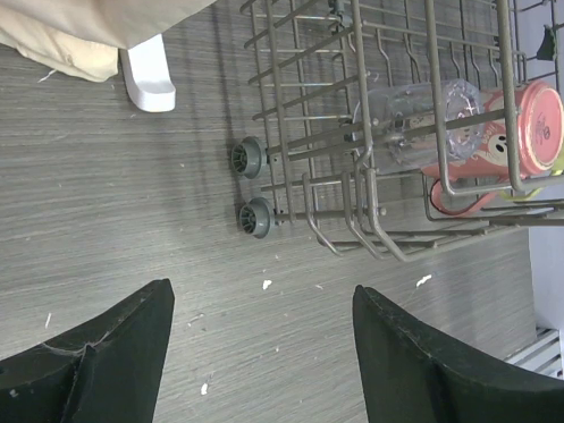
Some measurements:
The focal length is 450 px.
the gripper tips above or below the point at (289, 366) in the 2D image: Above.
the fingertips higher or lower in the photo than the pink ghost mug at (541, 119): Lower.
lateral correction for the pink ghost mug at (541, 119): Right.
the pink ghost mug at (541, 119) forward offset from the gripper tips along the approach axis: 10.3 in.
